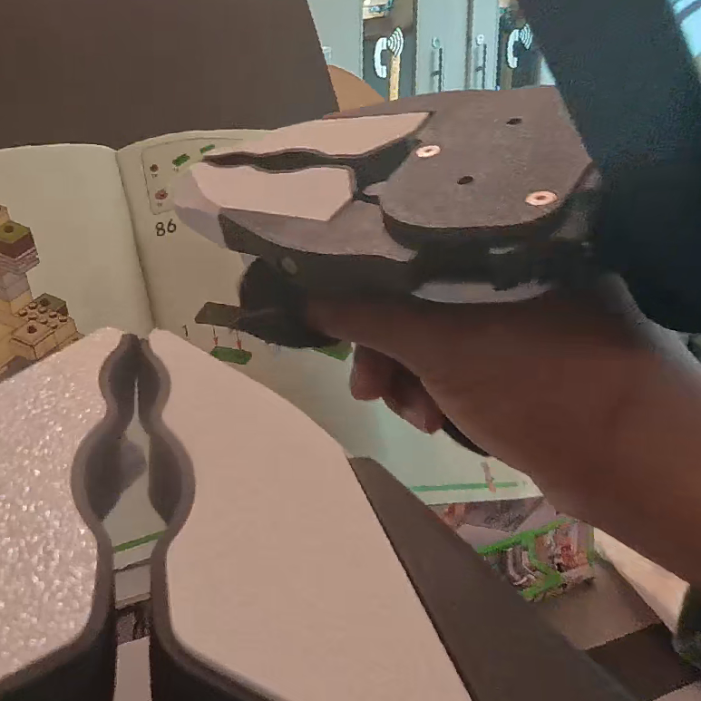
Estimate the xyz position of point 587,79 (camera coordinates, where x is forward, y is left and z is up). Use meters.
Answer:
(0.168, -0.043, 0.053)

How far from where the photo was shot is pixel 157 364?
11.0 cm

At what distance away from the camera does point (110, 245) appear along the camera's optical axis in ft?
0.975

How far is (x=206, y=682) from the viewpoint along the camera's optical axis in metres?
0.065

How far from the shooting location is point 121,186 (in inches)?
12.38

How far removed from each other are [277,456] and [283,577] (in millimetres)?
21

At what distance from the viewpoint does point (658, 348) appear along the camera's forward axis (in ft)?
0.689

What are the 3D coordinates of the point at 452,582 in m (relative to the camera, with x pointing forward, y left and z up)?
(0.083, -0.010, -0.025)

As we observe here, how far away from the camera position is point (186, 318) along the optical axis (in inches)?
11.97

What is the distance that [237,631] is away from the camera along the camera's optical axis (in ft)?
0.231

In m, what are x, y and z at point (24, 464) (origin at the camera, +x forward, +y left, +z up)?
(0.084, 0.040, -0.014)

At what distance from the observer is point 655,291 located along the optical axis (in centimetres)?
19.6

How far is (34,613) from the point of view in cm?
6.6
